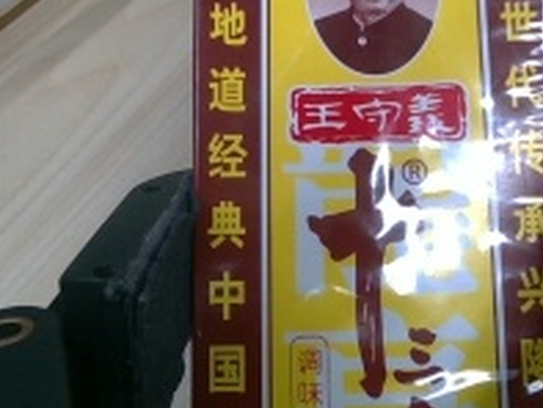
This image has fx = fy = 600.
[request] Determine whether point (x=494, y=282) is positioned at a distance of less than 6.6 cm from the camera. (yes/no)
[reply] No.
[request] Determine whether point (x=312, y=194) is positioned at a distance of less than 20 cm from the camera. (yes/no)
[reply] Yes.
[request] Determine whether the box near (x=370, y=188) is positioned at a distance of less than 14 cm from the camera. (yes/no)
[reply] Yes.
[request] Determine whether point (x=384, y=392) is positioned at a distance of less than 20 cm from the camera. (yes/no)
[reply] Yes.
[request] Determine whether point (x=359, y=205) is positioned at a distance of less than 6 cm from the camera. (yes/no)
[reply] No.
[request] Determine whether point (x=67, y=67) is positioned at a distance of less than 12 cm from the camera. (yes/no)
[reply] No.
